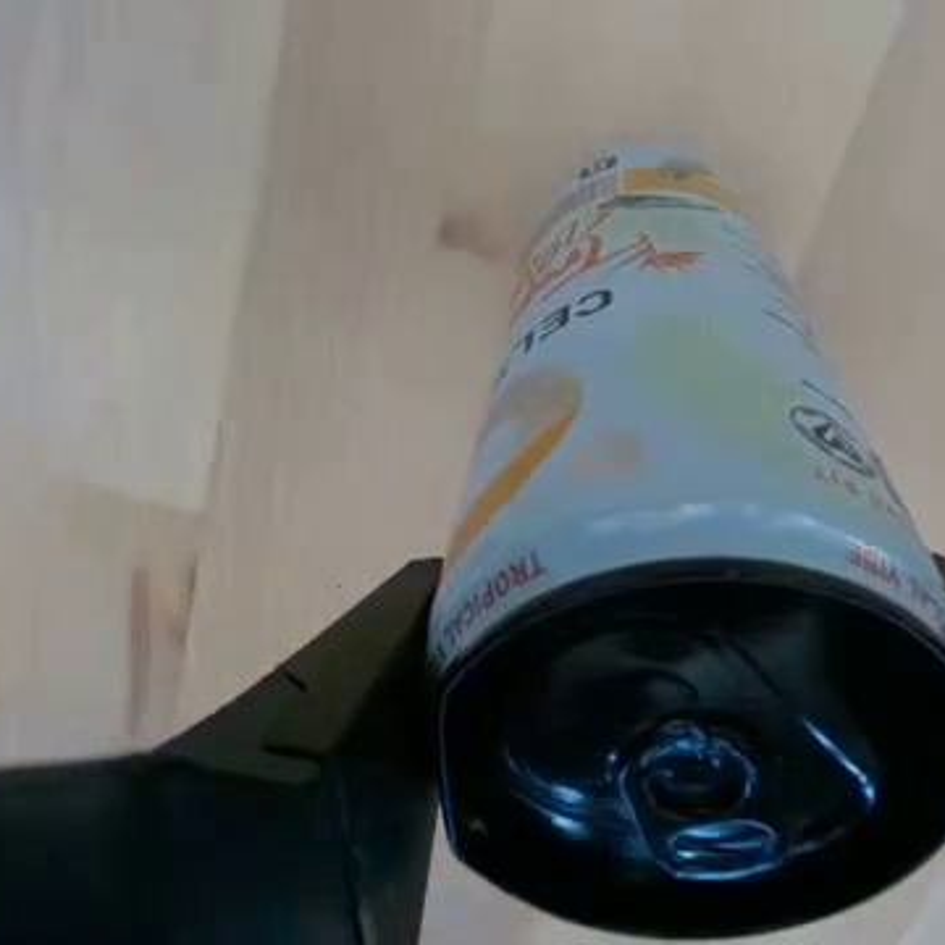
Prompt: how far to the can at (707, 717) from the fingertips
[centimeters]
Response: 2.9 centimeters

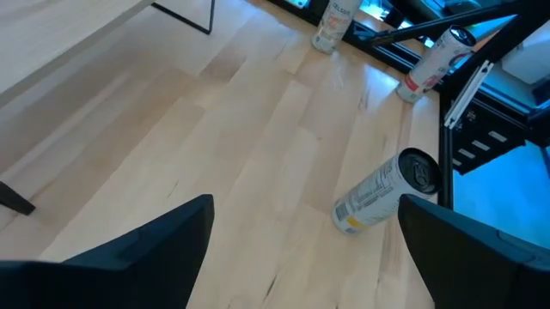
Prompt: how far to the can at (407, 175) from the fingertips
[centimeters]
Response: 21.2 centimeters

